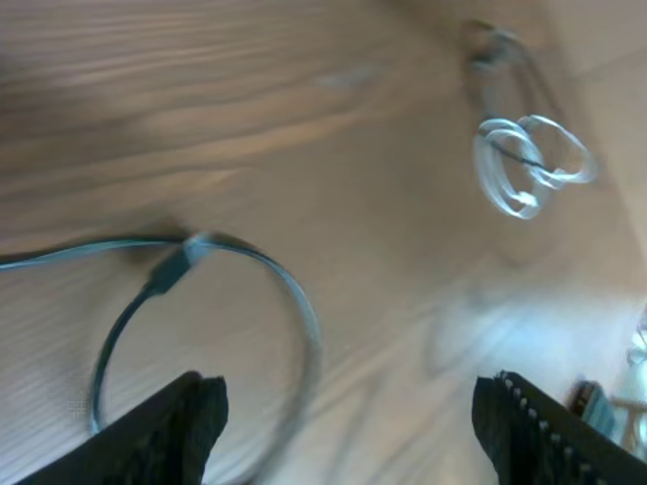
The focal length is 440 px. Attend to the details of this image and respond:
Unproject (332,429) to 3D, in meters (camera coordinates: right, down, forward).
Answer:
(0.006, 0.130, 0.304)

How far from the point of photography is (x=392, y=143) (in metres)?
0.40

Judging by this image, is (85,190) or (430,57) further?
(430,57)

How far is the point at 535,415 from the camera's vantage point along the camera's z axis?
7.3 centimetres

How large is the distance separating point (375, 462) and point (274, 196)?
0.21 meters

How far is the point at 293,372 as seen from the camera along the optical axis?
0.30m

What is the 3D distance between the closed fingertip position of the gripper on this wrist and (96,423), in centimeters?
18.8

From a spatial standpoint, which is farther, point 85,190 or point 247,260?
point 247,260

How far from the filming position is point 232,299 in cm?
28.3

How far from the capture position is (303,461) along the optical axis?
0.29 metres

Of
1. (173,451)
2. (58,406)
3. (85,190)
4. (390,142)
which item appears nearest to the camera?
(173,451)

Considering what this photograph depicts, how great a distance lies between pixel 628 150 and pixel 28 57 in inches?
31.16

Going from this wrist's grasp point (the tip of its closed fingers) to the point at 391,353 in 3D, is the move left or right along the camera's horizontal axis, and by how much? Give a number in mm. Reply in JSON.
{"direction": "right", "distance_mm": 50}

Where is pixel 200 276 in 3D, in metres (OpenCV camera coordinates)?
(-0.075, 0.021, 0.274)

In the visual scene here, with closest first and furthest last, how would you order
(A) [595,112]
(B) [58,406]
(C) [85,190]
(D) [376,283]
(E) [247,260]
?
(B) [58,406]
(C) [85,190]
(E) [247,260]
(D) [376,283]
(A) [595,112]

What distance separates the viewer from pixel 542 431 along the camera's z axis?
70mm

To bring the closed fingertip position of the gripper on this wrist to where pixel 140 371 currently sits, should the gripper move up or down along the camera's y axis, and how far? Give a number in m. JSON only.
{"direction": "down", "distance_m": 0.036}

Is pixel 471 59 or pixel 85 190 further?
pixel 471 59

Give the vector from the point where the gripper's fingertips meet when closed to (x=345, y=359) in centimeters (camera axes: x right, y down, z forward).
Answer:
(1.1, 5.2, 22.8)

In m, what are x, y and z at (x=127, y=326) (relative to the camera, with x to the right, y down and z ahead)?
(-0.106, 0.046, 0.245)

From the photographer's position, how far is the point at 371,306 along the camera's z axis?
1.140ft

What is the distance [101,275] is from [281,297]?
11.0 centimetres

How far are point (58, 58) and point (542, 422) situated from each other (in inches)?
11.47

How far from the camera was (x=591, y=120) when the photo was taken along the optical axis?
701mm

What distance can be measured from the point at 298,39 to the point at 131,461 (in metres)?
0.36

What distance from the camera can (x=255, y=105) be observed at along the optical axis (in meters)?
0.32

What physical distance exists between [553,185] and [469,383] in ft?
1.08
